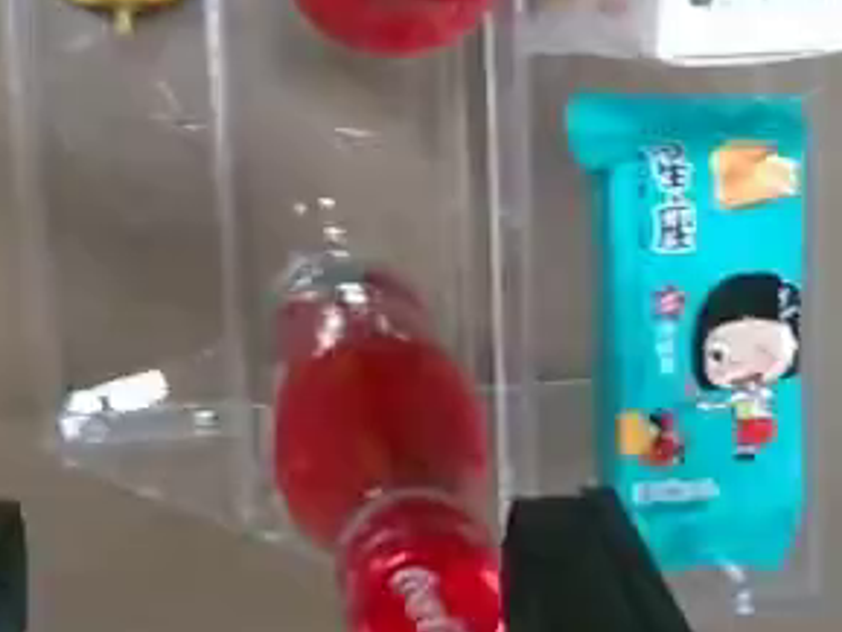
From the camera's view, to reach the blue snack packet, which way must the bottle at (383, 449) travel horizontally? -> right
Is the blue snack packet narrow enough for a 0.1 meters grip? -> Yes
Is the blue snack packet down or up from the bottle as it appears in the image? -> up
